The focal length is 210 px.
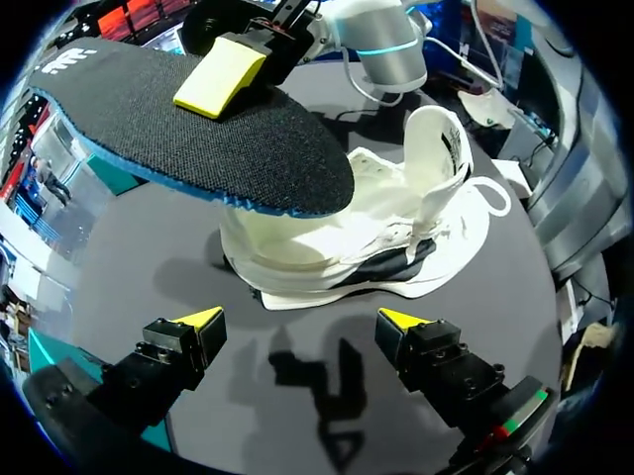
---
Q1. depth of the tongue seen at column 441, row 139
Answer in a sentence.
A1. From the lens, the tongue seen at column 441, row 139 is about 10.0 centimeters away.

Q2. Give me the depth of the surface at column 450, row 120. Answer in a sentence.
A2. By my estimate, the surface at column 450, row 120 is 8.4 centimeters from the camera.

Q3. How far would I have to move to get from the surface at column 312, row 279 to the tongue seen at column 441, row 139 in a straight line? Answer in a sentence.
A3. The real-world distance between the surface at column 312, row 279 and the tongue seen at column 441, row 139 is approximately 12.8 centimeters.

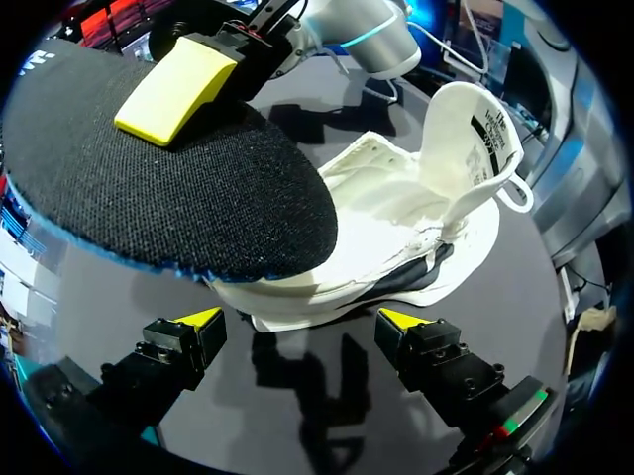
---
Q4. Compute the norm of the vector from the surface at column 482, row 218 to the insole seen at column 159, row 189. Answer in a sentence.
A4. The insole seen at column 159, row 189 lies at a distance from the surface at column 482, row 218 of about 22.0 centimeters.

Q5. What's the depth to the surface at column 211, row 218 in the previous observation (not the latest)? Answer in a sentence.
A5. The surface at column 211, row 218 in the previous observation (not the latest) sits 28.4 centimeters from the camera.

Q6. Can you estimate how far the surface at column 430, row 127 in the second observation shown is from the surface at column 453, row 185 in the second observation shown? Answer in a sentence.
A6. Measured in 3D, the distance from the surface at column 453, row 185 in the second observation shown to the surface at column 430, row 127 in the second observation shown is 4.4 centimeters.

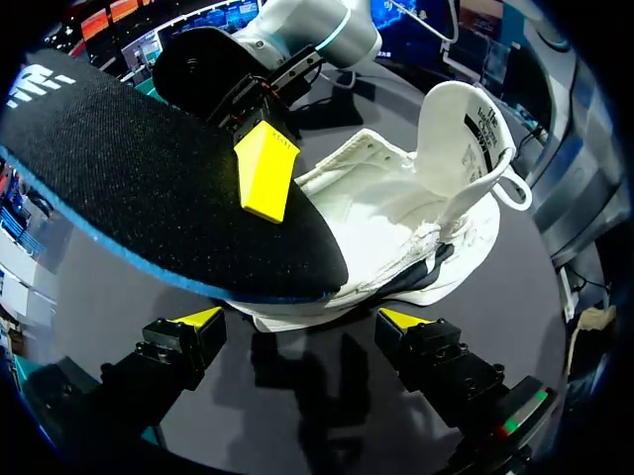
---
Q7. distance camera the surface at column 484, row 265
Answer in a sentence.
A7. The photo places the surface at column 484, row 265 at a depth of 18.6 centimeters.

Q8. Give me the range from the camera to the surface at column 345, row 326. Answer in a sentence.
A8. The depth of the surface at column 345, row 326 is 17.2 centimeters.

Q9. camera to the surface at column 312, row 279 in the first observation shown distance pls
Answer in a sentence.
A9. Measured from the camera, the surface at column 312, row 279 in the first observation shown is 14.6 centimeters away.

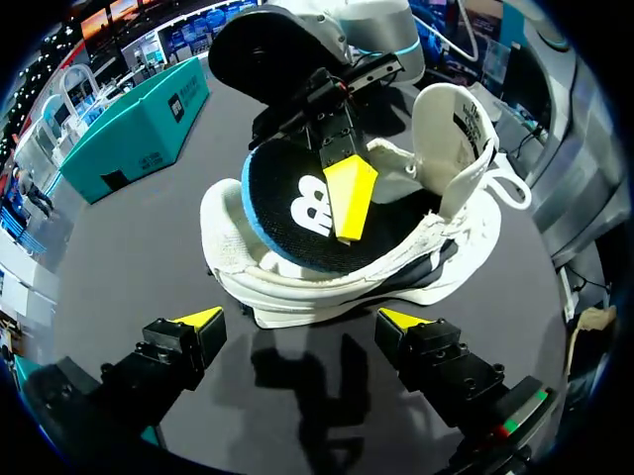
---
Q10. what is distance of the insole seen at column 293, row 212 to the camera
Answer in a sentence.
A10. The distance between the lens and the insole seen at column 293, row 212 is 8.6 centimeters.

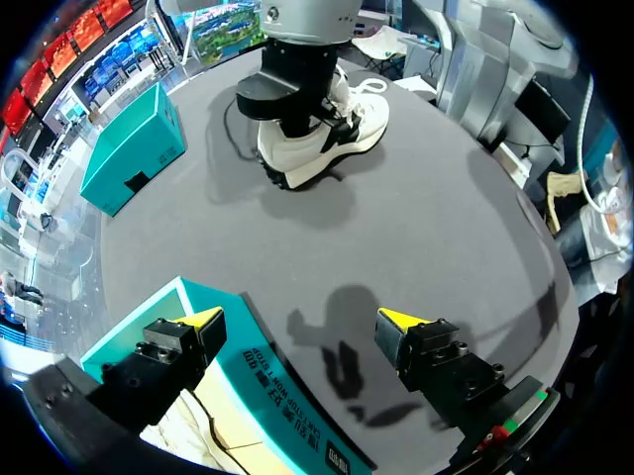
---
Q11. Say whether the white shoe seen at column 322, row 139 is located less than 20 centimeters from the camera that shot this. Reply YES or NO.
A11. NO

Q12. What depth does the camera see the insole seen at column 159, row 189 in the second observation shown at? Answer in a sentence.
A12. From the lens, the insole seen at column 159, row 189 in the second observation shown is about 4.2 centimeters away.

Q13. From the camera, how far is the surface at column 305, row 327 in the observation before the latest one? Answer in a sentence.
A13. The camera's distance to the surface at column 305, row 327 in the observation before the latest one comes out to 17.3 centimeters.

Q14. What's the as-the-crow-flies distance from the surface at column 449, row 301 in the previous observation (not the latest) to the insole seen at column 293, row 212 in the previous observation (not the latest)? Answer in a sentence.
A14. The 3D distance between the surface at column 449, row 301 in the previous observation (not the latest) and the insole seen at column 293, row 212 in the previous observation (not the latest) comes to 18.6 centimeters.

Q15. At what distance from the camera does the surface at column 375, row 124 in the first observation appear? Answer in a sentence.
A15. The range from the camera to the surface at column 375, row 124 in the first observation is 37.1 centimeters.

